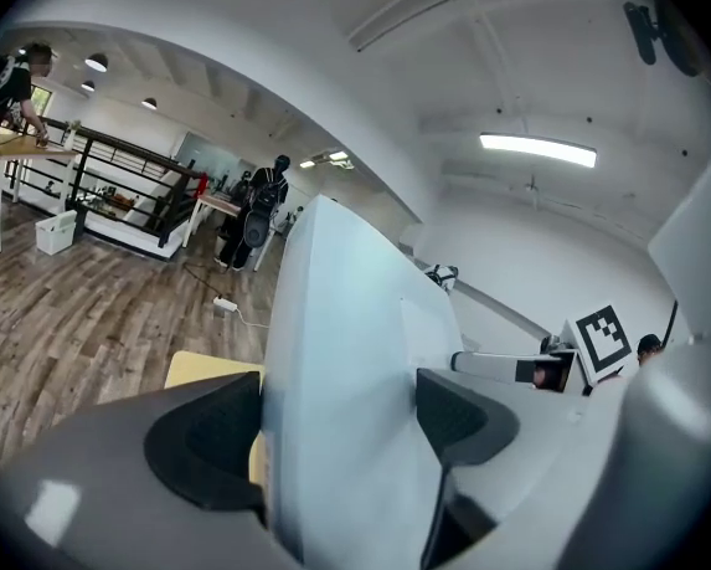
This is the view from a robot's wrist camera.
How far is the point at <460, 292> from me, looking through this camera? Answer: 3059 mm.
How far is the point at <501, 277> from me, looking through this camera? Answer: 2607 mm.
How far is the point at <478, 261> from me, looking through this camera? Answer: 2904 mm.
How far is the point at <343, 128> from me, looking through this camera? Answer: 2002 mm.
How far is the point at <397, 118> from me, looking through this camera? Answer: 2281 mm.
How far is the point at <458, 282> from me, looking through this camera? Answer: 3120 mm.
